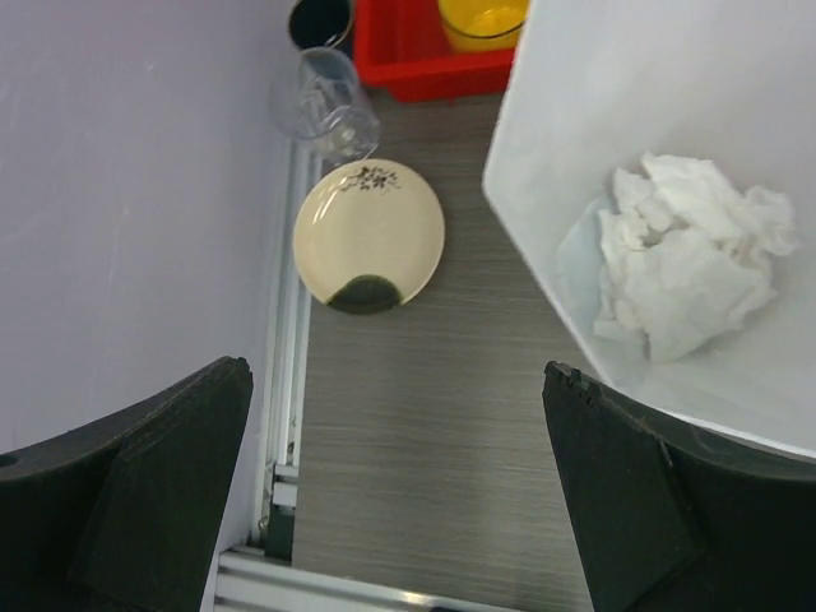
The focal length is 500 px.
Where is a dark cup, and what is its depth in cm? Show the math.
Location: (319, 19)
Edge pixels: (288, 29), (352, 29)
Span in pixels = 352 - 288 = 64 px
Physical span ≈ 5.9 cm
Distance from the camera = focal length * physical span / span in pixels = 500 * 5.9 / 64 = 46.1 cm
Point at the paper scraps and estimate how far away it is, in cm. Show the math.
Location: (687, 255)
Edge pixels: (645, 352), (720, 171)
Span in pixels = sqrt((720 - 645)^2 + (352 - 171)^2) = 196 px
Physical span ≈ 15.2 cm
Distance from the camera = focal length * physical span / span in pixels = 500 * 15.2 / 196 = 38.8 cm
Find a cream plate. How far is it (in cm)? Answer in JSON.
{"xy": [370, 230], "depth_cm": 49.0}
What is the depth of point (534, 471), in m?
0.43
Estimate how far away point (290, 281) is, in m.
0.53
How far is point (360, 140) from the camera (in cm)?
48.4
